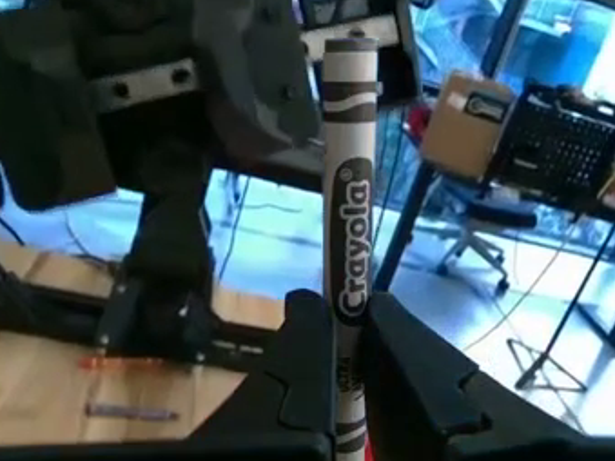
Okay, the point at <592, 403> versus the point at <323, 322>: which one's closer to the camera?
the point at <323, 322>

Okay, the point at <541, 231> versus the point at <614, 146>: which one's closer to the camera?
the point at <614, 146>

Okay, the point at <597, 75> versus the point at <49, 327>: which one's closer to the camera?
the point at <49, 327>

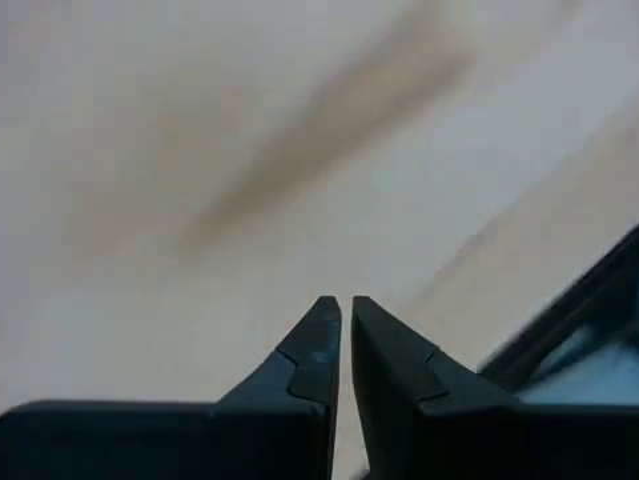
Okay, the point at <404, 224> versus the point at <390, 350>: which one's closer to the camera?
the point at <390, 350>

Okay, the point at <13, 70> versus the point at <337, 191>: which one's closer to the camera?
the point at <13, 70>

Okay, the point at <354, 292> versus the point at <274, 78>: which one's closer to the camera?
the point at <274, 78>

